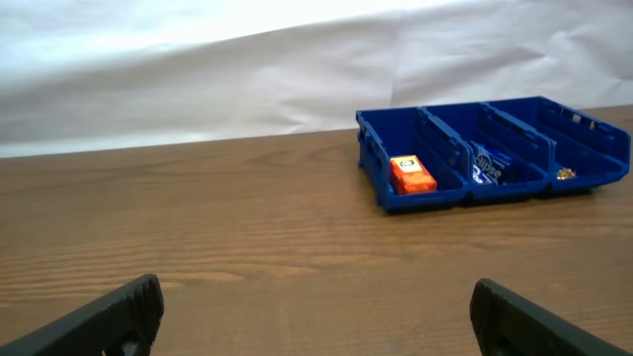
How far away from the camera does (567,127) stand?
444mm

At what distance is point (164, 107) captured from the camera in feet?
1.878

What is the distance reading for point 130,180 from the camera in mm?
502

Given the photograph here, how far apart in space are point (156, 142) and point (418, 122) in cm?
47.0

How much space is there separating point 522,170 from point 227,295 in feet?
1.256

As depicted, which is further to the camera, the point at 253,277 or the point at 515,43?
the point at 515,43

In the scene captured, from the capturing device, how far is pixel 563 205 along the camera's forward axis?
0.394 metres

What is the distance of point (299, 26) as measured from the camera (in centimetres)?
52.1

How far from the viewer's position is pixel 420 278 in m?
0.311

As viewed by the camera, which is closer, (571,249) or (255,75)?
(571,249)

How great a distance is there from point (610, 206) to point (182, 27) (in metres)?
0.645

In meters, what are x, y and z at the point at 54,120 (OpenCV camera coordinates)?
(-0.454, -0.105, 0.565)

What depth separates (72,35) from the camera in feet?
1.655

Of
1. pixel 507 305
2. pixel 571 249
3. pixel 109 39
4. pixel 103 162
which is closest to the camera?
pixel 507 305

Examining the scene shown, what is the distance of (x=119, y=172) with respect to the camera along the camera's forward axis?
526mm

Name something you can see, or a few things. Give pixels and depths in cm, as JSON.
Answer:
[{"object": "tray", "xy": [446, 148], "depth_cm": 40.1}, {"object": "white sheet", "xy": [247, 68], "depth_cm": 55.0}, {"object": "orange candy", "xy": [412, 175], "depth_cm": 38.9}]

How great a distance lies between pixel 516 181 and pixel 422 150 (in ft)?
0.411

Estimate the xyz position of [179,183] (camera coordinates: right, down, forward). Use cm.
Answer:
(-19.9, 0.7, 48.9)
